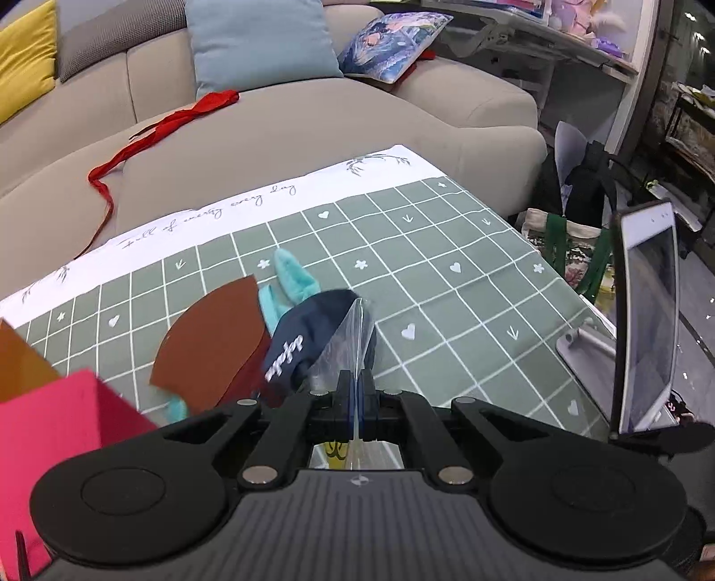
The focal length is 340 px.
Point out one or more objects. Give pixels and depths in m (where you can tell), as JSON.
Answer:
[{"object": "thin clear plastic bag", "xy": [346, 344]}, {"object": "pink box", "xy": [58, 429]}, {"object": "stand", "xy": [587, 361], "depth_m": 0.263}, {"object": "yellow cushion", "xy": [25, 58]}, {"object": "red ribbon", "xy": [166, 130], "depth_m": 0.557}, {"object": "green checked tablecloth", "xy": [447, 286], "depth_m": 0.331}]

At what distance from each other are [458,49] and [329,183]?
103.1 centimetres

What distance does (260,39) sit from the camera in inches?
27.39

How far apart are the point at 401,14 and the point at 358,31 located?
0.183 m

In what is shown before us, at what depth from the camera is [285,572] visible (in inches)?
1.35

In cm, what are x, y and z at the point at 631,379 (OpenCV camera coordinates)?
(19.8, 5.9, 17.6)

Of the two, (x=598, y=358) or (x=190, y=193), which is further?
(x=190, y=193)

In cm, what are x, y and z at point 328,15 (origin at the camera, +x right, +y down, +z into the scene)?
(-10.1, -95.9, 82.7)

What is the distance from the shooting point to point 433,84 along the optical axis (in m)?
0.730

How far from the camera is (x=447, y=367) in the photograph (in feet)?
0.896

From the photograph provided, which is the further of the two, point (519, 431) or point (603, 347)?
point (603, 347)

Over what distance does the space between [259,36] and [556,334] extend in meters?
0.989

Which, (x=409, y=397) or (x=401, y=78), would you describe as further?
(x=401, y=78)

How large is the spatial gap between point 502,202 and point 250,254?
645 millimetres

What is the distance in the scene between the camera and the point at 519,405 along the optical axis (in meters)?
0.248

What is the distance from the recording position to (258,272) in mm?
338

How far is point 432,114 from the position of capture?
0.713 m

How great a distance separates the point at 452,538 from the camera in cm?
4.0
